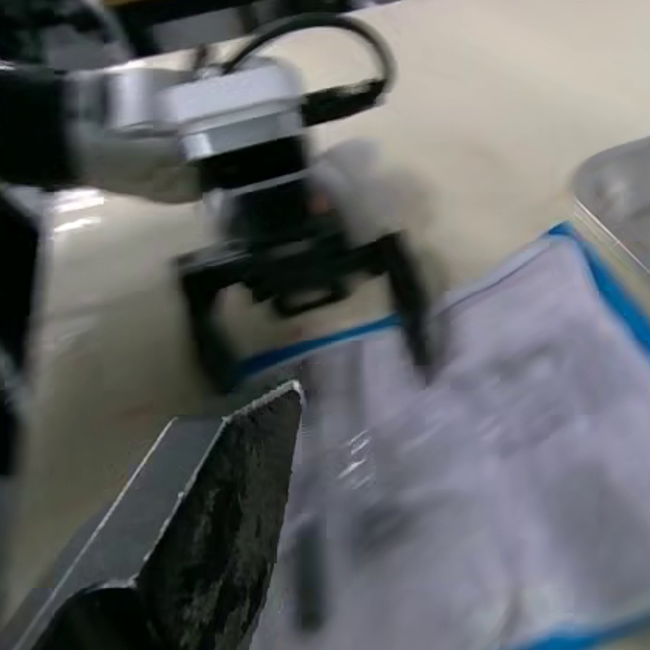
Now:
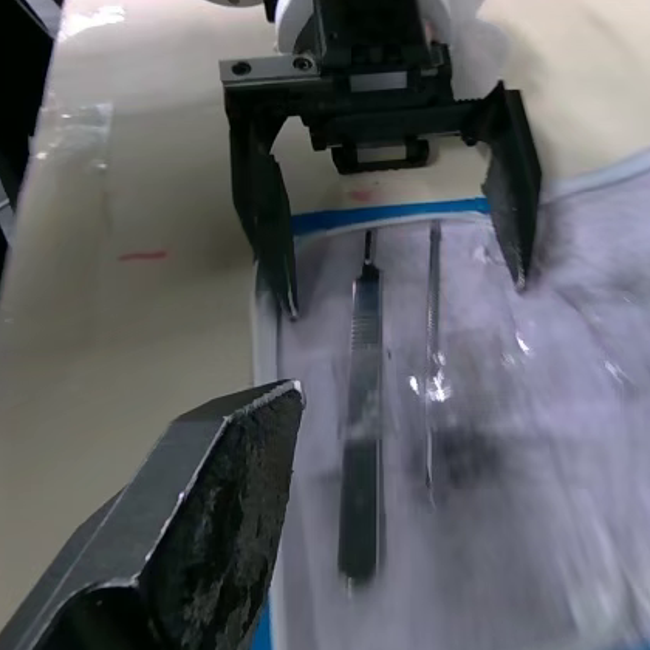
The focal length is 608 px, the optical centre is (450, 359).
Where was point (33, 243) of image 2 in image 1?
[47, 416]
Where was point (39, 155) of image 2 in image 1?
[47, 345]
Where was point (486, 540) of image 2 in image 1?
[407, 583]
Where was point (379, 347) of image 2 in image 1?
[317, 450]
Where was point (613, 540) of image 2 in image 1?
[502, 566]
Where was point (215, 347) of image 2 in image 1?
hidden
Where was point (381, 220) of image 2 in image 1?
[311, 350]
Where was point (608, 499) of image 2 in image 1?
[497, 535]
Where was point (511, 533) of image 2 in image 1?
[425, 574]
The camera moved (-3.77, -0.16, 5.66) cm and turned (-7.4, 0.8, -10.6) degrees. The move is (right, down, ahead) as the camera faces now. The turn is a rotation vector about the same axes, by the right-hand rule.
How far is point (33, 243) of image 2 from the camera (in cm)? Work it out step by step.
Same point in image 1: (47, 416)
Lens distortion: too large to triangulate
Depth by eye ≈ 22.1 cm
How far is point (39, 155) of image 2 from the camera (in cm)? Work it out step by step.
Same point in image 1: (47, 345)
Lens distortion: too large to triangulate
Depth by eye ≈ 25.3 cm
